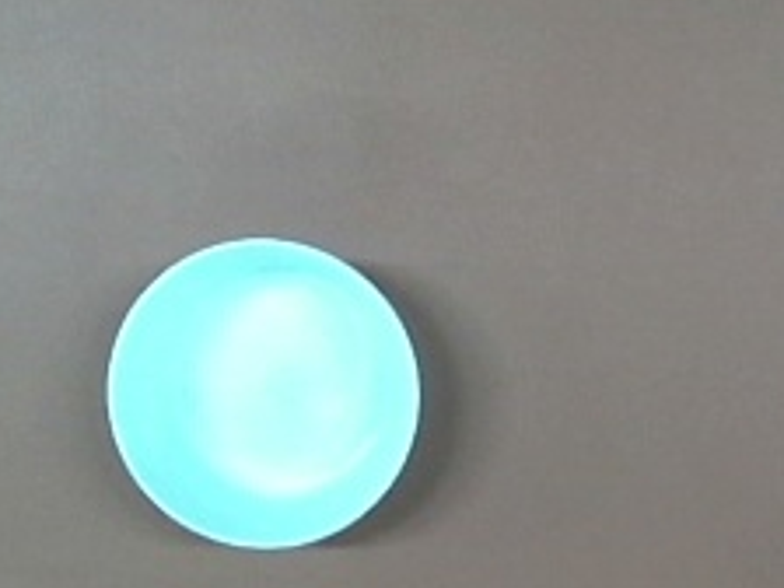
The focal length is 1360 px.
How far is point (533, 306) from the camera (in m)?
0.56
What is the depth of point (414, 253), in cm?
56.1
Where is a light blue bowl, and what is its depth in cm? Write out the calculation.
Pixel: (260, 397)
Edge pixels: (106, 393), (421, 393)
Apparent span = 421 - 106 = 315 px
True span ~ 12.3 cm
Depth = focal length * true span / apparent span = 1360 * 12.3 / 315 = 53.1 cm
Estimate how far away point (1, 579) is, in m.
0.57
